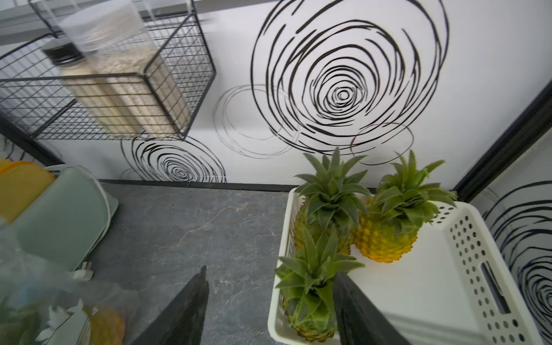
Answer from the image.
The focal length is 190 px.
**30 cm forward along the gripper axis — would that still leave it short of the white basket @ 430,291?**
no

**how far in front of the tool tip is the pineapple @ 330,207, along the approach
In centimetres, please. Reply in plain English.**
To be level with the pineapple @ 330,207, the gripper must still advance 15.5 cm.

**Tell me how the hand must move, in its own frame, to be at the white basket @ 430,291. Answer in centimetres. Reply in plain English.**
The TCP reaches the white basket @ 430,291 after a tool-frame translation of 28.5 cm right, 24.6 cm down and 15.9 cm forward.

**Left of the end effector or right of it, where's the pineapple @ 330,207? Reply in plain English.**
To center on the pineapple @ 330,207, the arm must translate right.

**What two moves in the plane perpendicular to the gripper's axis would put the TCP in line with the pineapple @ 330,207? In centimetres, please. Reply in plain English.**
The sideways and vertical offset from the gripper's axis to the pineapple @ 330,207 is 8.1 cm right and 7.2 cm down.

